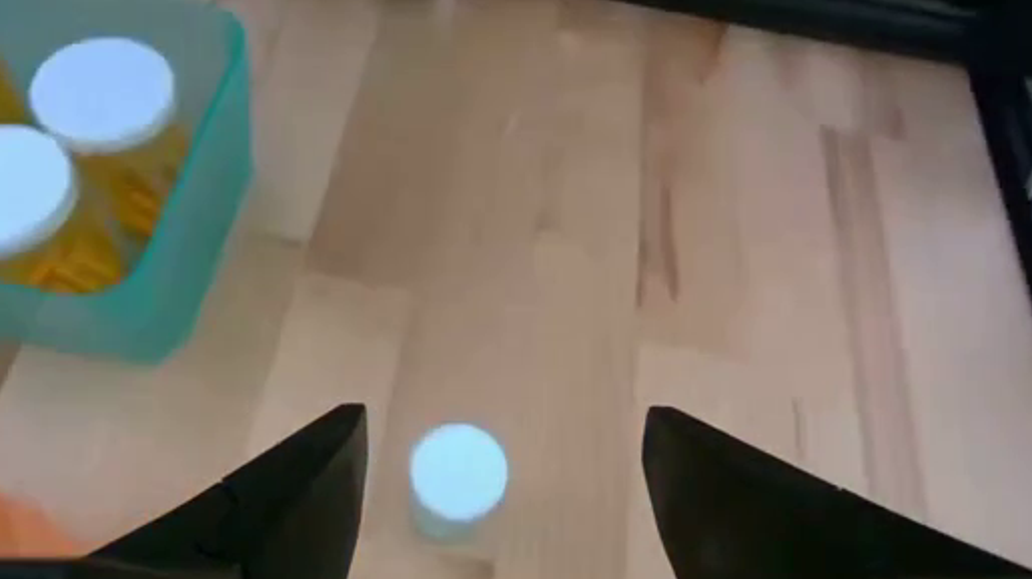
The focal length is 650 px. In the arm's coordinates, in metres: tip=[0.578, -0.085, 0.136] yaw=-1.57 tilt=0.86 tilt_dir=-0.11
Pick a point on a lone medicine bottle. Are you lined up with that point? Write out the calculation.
Lone medicine bottle: pixel (453, 473)
Where the gripper would land if it went straight down: (432, 570)
Error right in the image ≈ 0.000 m
Error up in the image ≈ 0.015 m
Image right, in the arm's axes = (cos(yaw), sin(yaw)) = (cos(-1.57), sin(-1.57)) = (0.001, -1.000)
Image up, in the arm's axes = (-sin(yaw), cos(yaw)) = (1.000, 0.001)
Move = error right × image right + error up × image up = 0.000 × (0.001, -1.000) + 0.015 × (1.000, 0.001) = (0.015, 0.000) m
New position = tip + move = (0.578, -0.085) + (0.015, 0.000) = (0.593, -0.085) m
Length of the move = √(0.015² + 0.000²) = 0.015 m
Lined up (within 0.02 m)? 0.015 < 0.02, so yes
